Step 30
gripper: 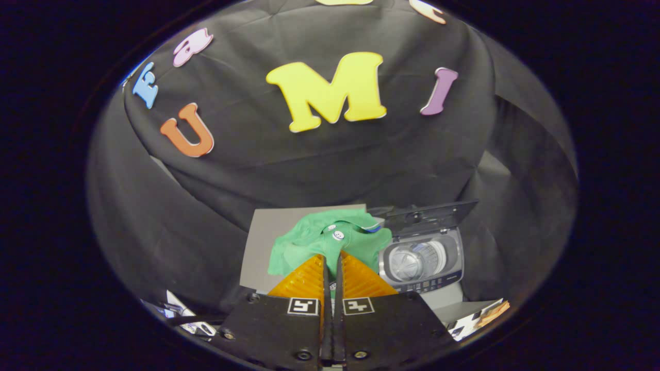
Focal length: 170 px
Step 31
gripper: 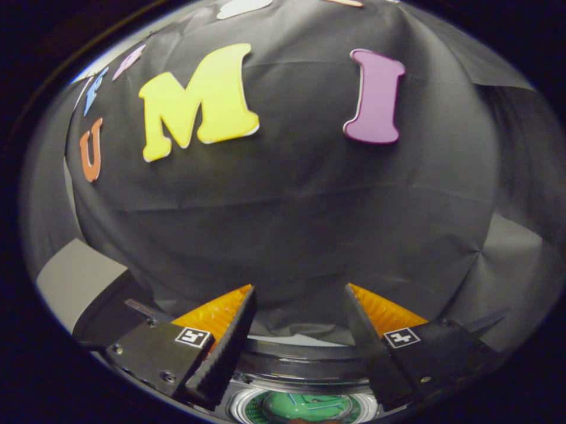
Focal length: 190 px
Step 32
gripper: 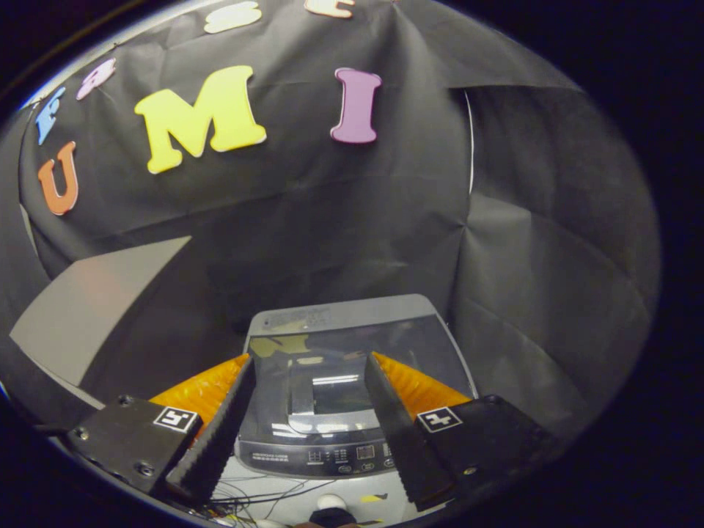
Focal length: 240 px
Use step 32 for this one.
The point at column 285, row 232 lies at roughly 71cm from the camera.
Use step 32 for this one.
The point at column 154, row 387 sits 16cm from the camera.
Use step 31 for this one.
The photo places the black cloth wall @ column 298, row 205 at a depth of 48cm.
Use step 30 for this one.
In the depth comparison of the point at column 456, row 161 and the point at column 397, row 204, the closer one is the point at column 456, row 161.
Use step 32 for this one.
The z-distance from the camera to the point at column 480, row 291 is 67cm.
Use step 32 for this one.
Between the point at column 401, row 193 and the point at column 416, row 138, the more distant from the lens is the point at column 401, row 193.
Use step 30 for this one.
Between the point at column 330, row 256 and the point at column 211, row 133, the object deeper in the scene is the point at column 211, row 133.
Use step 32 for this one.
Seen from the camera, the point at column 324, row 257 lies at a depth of 81cm.
